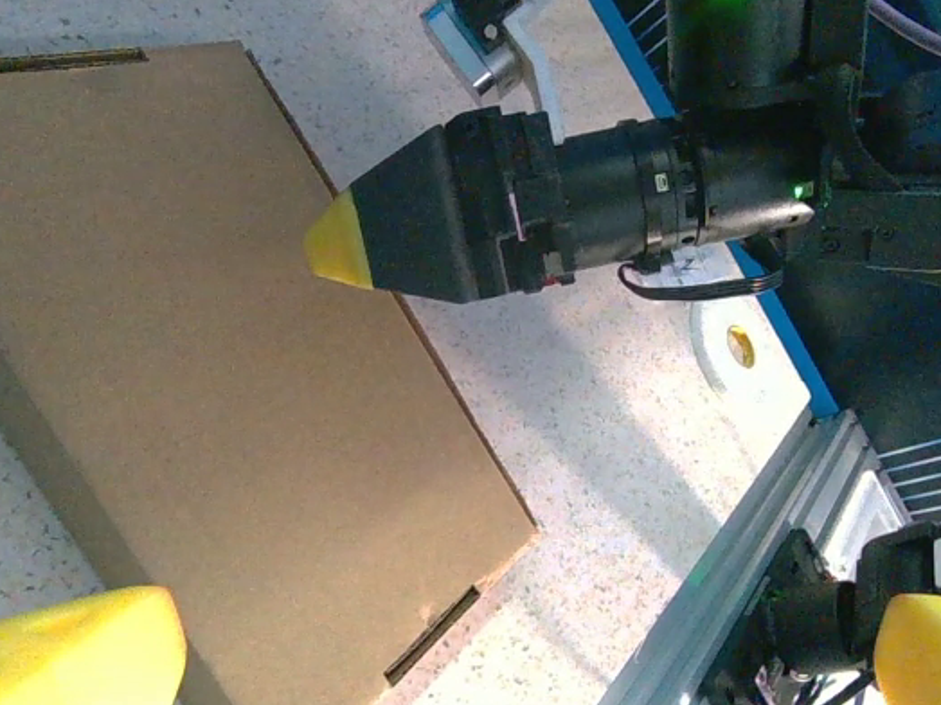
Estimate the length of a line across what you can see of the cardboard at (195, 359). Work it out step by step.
True size ≈ 27.8 cm
Edge pixels: (10, 60), (395, 681)
Size in the image = √((395 − 10)² + (681 − 60)²) = 731 px
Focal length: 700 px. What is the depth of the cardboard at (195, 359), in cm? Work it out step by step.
Distance = focal length × true size / size in the image = 700 × 27.8 / 731 = 26.6 cm
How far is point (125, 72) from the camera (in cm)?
28.6
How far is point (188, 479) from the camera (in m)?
0.250
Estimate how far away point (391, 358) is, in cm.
32.4
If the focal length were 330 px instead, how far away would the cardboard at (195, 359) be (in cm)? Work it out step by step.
Distance = focal length × true size / size in the image = 330 × 27.8 / 731 = 12.5 cm
